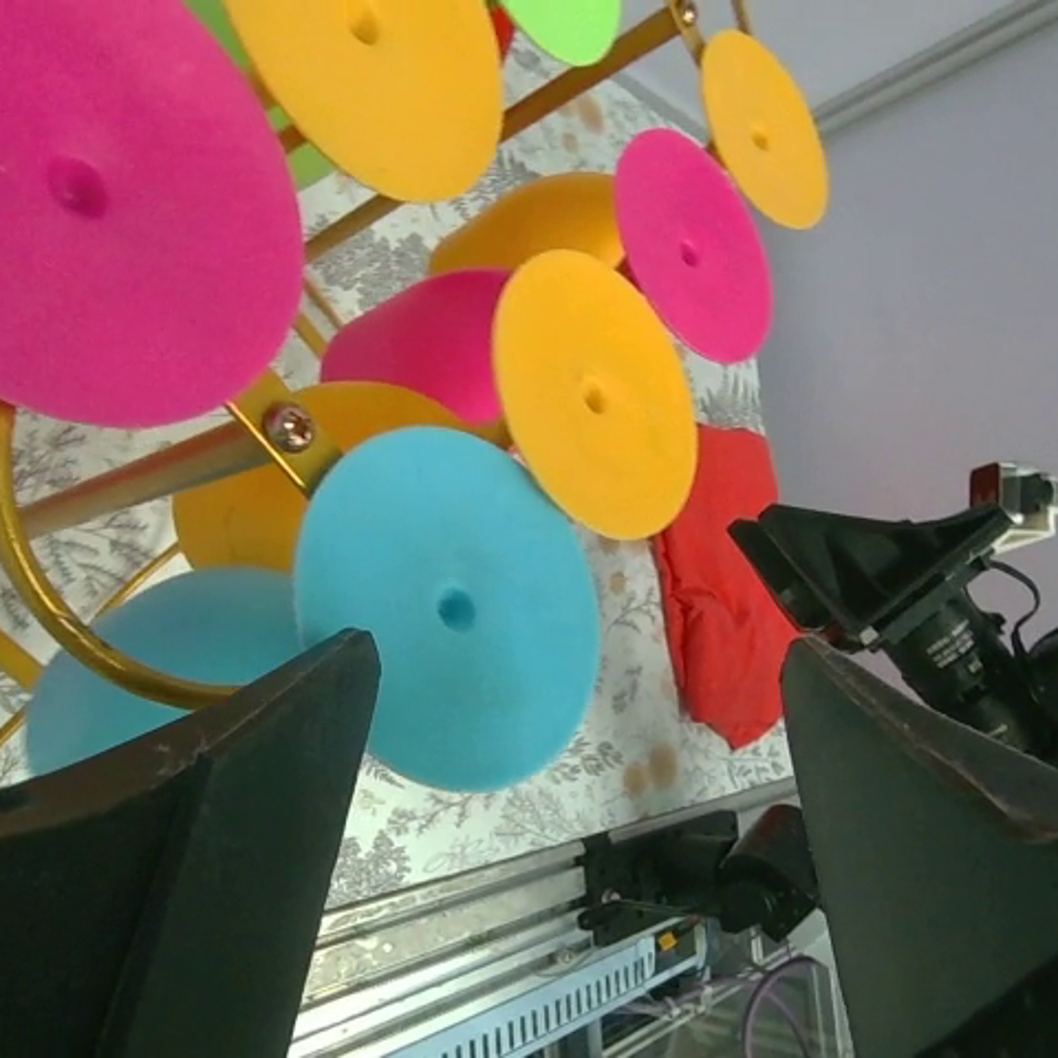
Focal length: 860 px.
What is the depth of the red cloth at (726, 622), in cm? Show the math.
Physical span ≈ 30.5 cm
Opposite edges: (705, 428), (740, 745)
Apparent span = sqrt((740 - 705)^2 + (745 - 428)^2) = 319 px
Distance from the camera = focal length * physical span / apparent span = 860 * 30.5 / 319 = 82.2 cm
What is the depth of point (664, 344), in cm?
23.8
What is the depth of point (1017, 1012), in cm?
7.0
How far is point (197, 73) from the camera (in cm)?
14.1
